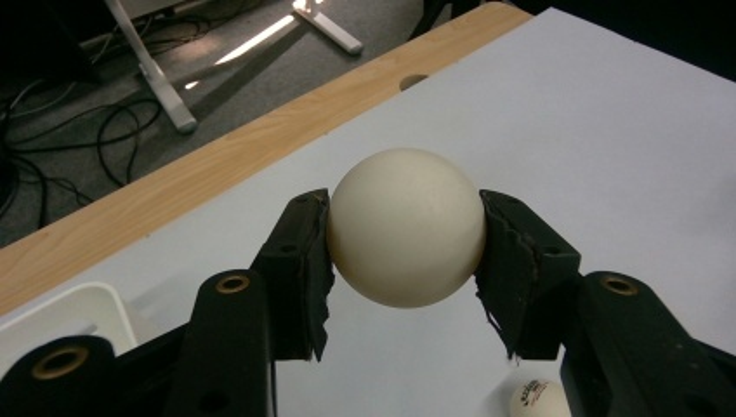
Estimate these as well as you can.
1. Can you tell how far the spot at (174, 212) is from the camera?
~38.1 cm.
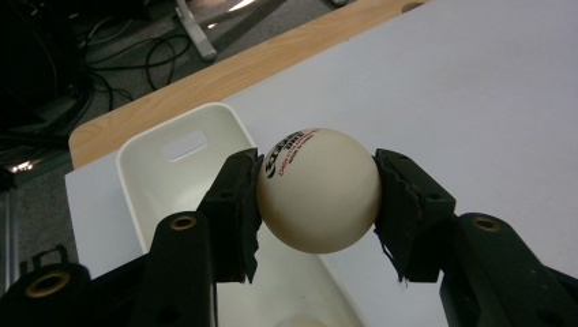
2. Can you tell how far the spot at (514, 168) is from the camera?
~29.2 cm.
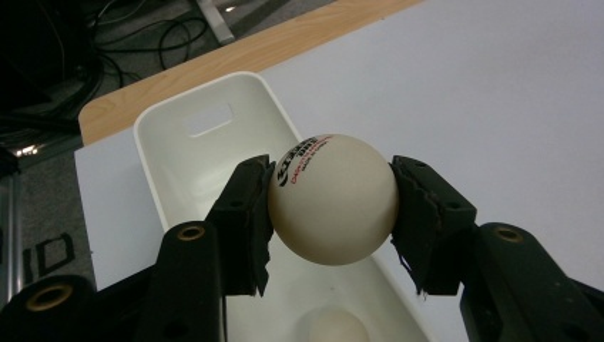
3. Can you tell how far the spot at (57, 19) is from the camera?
~113.2 cm.
